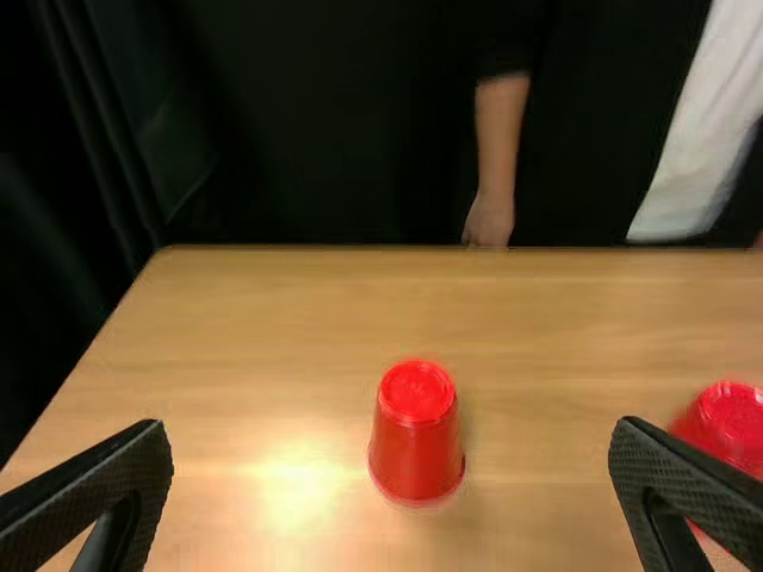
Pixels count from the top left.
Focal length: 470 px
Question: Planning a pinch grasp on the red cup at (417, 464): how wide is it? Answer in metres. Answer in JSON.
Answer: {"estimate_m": 0.072}

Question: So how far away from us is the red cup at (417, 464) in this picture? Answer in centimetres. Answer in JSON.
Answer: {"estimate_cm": 38.0}

